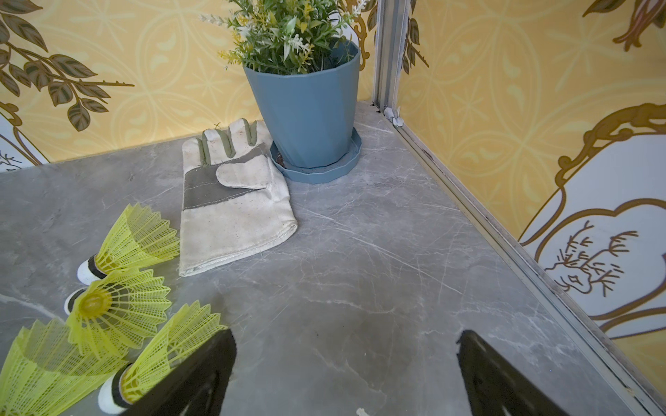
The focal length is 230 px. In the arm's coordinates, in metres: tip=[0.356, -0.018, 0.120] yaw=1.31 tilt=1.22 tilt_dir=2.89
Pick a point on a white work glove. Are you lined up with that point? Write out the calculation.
White work glove: pixel (237, 220)
Going straight down, the gripper lands at: (347, 392)
Gap right in the image ~ -0.131 m
Gap up in the image ~ 0.157 m
Image right, in the arm's axes = (cos(yaw), sin(yaw)) = (cos(1.31), sin(1.31)) = (0.258, 0.966)
Image up, in the arm's axes = (-sin(yaw), cos(yaw)) = (-0.966, 0.258)
Move = gap right * image right + gap up * image up = -0.131 * (0.258, 0.966) + 0.157 * (-0.966, 0.258) = (-0.185, -0.086) m
Goal = tip + move = (0.356, -0.018) + (-0.185, -0.086) = (0.171, -0.104) m
Length of the move = sqrt((-0.185)**2 + (-0.086)**2) = 0.204 m
Lined up (within 0.02 m)? 0.204 >= 0.02, so no
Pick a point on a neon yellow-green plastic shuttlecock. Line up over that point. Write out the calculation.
Neon yellow-green plastic shuttlecock: pixel (193, 325)
Going straight down, the gripper lands at: (347, 392)
Gap right in the image ~ -0.120 m
Gap up in the image ~ 0.035 m
Image right, in the arm's axes = (cos(yaw), sin(yaw)) = (cos(1.31), sin(1.31)) = (0.258, 0.966)
Image up, in the arm's axes = (-sin(yaw), cos(yaw)) = (-0.966, 0.258)
Move = gap right * image right + gap up * image up = -0.120 * (0.258, 0.966) + 0.035 * (-0.966, 0.258) = (-0.065, -0.107) m
Goal = tip + move = (0.356, -0.018) + (-0.065, -0.107) = (0.291, -0.125) m
Length of the move = sqrt((-0.065)**2 + (-0.107)**2) = 0.125 m
Lined up already (within 0.02 m)? 0.125 >= 0.02, so no
